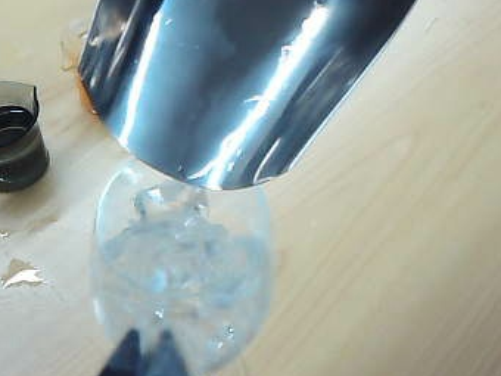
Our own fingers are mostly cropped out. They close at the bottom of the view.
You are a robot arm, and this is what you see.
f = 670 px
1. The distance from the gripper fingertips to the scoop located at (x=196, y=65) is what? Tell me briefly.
roughly 0.165 m
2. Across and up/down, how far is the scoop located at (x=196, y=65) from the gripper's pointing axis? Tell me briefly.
Shift 0.002 m right and 0.035 m down.
